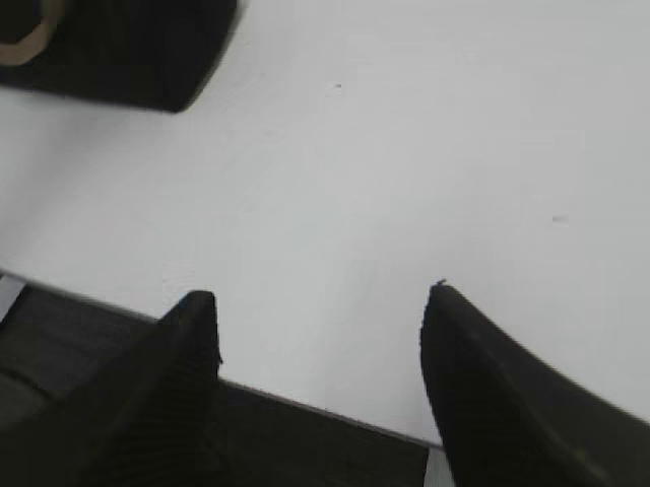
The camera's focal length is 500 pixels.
The z-distance from the camera to the point at x=531, y=298 is 12.6 inches.
Along the camera's viewing axis, the point at x=380, y=288 is 13.1 inches out.
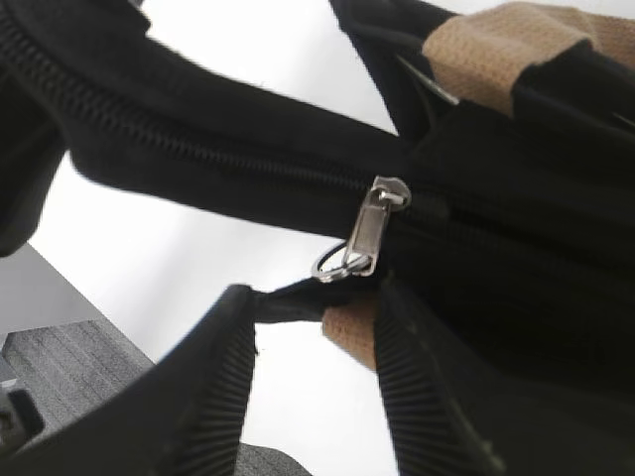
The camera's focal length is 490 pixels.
The z-distance from the camera to the point at x=192, y=218 is 16.4 inches.
Along the camera's viewing axis, the point at x=273, y=450 is 14.9 inches out.
